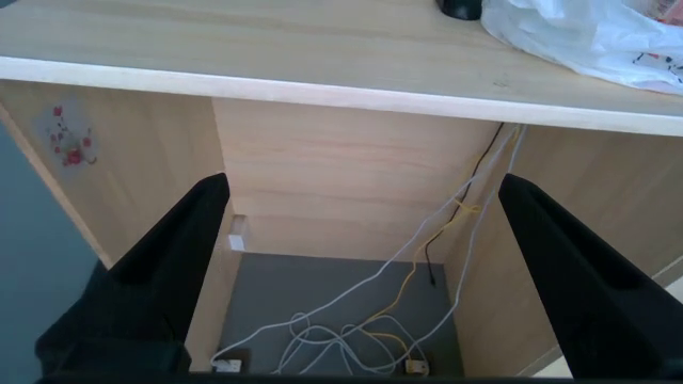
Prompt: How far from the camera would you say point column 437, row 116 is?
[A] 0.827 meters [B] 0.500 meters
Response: A

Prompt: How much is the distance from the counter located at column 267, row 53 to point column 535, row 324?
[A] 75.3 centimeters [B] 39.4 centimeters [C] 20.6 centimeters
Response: A

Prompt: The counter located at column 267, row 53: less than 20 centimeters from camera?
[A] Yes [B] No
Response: B

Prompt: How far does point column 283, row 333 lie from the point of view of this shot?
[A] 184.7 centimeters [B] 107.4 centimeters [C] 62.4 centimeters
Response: B

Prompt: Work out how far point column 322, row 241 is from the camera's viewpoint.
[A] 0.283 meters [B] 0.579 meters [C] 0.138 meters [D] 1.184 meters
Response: D

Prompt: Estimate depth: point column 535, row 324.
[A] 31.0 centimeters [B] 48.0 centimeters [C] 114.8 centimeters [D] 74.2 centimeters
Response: D

